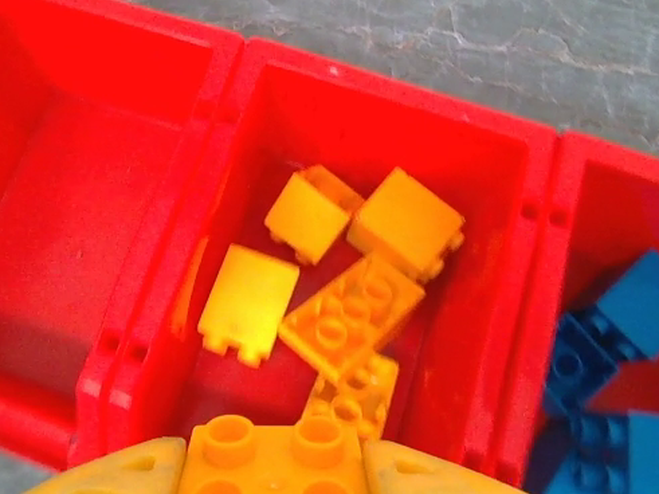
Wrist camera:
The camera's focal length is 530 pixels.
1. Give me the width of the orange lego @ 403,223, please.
4.0 cm.
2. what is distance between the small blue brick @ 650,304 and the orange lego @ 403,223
10.9 cm.
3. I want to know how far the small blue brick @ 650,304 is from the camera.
21.9 cm.
